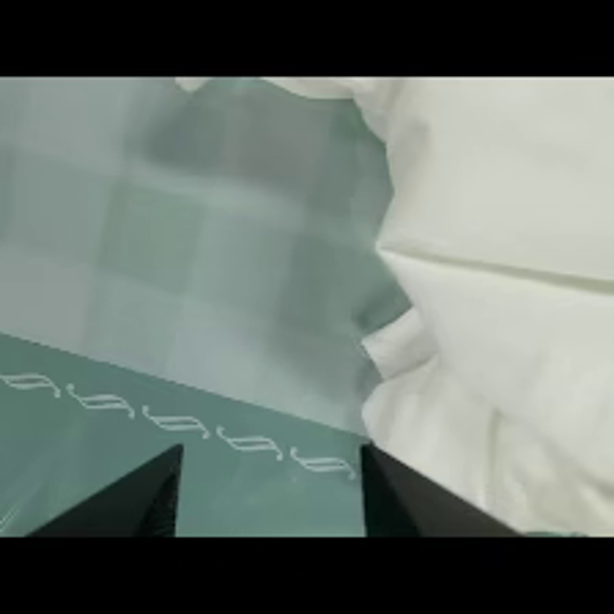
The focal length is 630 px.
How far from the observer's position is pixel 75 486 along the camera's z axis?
310 millimetres

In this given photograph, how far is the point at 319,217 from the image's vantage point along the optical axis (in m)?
0.265

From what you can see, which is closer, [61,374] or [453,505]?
[453,505]

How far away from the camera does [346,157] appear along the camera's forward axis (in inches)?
10.13

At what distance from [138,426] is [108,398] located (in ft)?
0.064

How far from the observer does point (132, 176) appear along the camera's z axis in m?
0.262

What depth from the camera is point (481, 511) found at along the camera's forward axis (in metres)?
0.146

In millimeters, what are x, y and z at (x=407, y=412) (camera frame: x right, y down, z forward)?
(63, 32, 283)

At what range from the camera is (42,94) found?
0.252 metres

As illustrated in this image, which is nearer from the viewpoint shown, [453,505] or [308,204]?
[453,505]

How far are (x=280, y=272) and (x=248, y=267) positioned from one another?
0.015 meters

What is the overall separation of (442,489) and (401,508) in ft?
0.039

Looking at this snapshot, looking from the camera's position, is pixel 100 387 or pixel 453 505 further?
pixel 100 387

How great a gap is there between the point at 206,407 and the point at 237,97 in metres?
0.137

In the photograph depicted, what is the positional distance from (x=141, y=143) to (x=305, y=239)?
0.079 meters

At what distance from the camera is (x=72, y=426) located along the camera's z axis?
300 mm

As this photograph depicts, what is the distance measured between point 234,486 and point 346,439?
6.0 cm

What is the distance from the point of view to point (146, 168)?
0.261 metres

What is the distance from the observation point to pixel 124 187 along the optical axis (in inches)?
10.38

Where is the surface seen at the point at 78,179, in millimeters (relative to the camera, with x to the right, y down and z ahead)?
(-79, -68, 263)

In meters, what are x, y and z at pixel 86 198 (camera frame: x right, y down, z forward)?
(-0.076, -0.060, 0.266)
